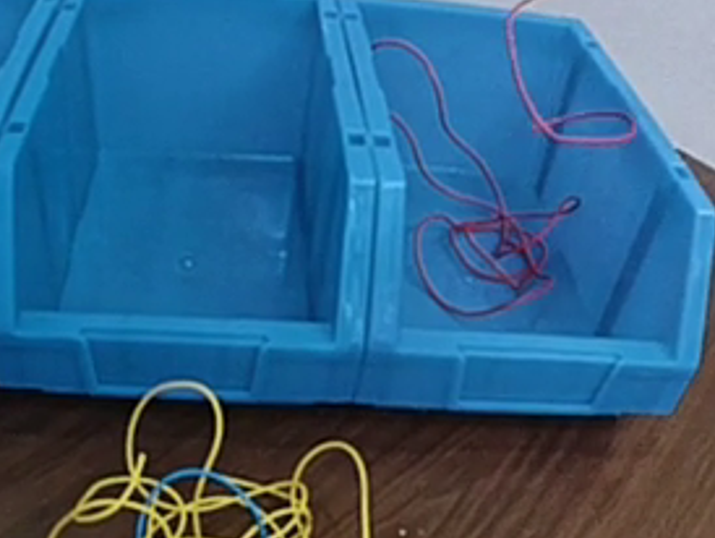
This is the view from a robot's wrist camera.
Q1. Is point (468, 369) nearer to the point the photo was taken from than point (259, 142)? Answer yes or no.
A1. yes

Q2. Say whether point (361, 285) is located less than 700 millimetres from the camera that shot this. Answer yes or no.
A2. yes

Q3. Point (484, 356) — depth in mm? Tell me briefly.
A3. Around 360 millimetres.

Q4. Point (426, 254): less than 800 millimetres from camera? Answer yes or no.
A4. yes

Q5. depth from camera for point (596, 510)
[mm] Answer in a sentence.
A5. Its depth is about 370 millimetres.

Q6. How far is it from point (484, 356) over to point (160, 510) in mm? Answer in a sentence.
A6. The distance is about 146 millimetres.

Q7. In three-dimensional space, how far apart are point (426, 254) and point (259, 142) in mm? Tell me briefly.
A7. Around 131 millimetres.

